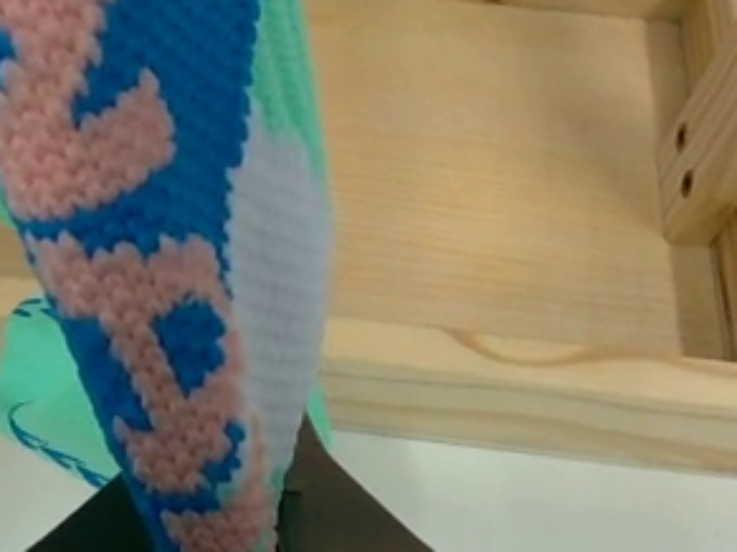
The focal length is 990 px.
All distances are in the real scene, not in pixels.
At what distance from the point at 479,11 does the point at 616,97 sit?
0.075 meters

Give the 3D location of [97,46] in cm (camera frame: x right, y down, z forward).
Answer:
(-1.5, -1.3, 5.5)

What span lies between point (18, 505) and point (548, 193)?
0.240m

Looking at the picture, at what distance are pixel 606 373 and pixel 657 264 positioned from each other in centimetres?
9.8

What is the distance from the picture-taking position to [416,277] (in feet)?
1.272

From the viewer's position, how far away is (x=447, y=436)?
35.3cm

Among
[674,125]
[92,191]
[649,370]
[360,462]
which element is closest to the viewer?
[92,191]

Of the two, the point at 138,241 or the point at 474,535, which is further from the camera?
the point at 474,535

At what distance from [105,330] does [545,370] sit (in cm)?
26.6

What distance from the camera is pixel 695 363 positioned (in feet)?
1.071

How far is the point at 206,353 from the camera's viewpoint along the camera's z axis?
0.068m

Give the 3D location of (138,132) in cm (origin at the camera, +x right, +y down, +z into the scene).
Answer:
(-1.4, -0.9, 5.9)

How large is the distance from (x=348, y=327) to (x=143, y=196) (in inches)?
10.14

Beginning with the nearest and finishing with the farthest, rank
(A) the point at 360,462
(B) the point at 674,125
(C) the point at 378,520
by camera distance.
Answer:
(C) the point at 378,520
(A) the point at 360,462
(B) the point at 674,125

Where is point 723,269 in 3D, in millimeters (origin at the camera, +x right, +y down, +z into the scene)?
(134, -2, 397)

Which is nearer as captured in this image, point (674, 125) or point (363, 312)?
point (363, 312)

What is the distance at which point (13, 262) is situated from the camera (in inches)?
14.59

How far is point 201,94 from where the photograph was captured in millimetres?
61

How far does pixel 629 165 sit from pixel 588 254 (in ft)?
0.168

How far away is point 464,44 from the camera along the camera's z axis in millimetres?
458

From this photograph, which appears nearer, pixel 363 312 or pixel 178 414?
pixel 178 414

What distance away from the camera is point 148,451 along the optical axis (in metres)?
0.070

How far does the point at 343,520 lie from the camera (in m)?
0.091
